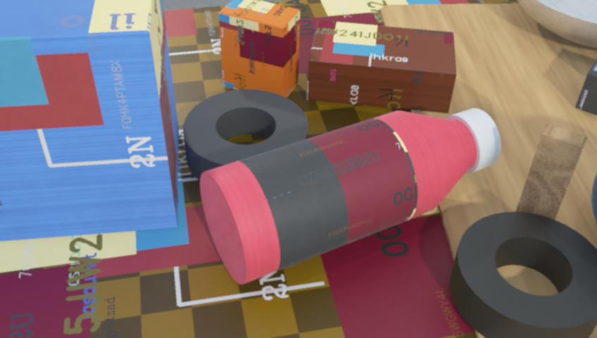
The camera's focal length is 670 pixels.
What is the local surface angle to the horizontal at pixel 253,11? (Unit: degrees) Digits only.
0
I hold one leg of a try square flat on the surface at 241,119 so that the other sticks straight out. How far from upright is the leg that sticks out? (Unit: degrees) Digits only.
90
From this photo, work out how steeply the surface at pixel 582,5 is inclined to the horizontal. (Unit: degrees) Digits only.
0
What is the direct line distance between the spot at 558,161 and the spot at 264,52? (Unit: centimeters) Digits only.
17.4
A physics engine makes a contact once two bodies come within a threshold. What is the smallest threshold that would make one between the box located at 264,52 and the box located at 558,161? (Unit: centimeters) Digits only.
15.0
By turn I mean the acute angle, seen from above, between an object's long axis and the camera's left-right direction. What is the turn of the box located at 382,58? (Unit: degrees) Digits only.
8
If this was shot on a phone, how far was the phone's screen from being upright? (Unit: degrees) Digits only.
42
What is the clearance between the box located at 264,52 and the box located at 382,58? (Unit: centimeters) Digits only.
0.8
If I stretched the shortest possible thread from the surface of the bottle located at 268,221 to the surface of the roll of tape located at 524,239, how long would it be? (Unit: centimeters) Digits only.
1.8
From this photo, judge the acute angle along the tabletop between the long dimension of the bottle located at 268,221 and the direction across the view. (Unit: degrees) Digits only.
28
